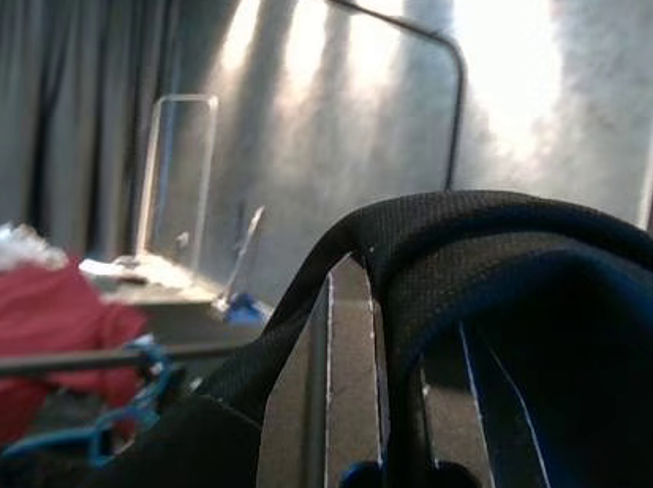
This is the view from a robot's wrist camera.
Operator: Are the camera and the surface at column 532, row 255 less than 38 mm apart?
Robot: No.
Operator: is the surface at column 483, row 221 behind the surface at column 403, row 433 depth-wise
Robot: Yes.
Operator: The surface at column 503, row 240 from the surface at column 528, row 316, distance? Roughly is fine. Use a full sentence.
Robot: The straight-line distance between the surface at column 503, row 240 and the surface at column 528, row 316 is 14 mm.
Operator: Depth reading at the surface at column 370, row 371? Roughly is fine. Use a full sentence.
Robot: The depth of the surface at column 370, row 371 is 74 mm.
Operator: What's the as-the-crow-flies distance from the surface at column 483, row 221 to the surface at column 403, row 433? Roughly is fine. Use a full sentence.
Robot: From the surface at column 483, row 221 to the surface at column 403, row 433 it is 35 mm.
Operator: The surface at column 528, row 316 — depth? Roughly is fine. Use a full sentence.
Robot: In this image, the depth of the surface at column 528, row 316 is roughly 97 mm.
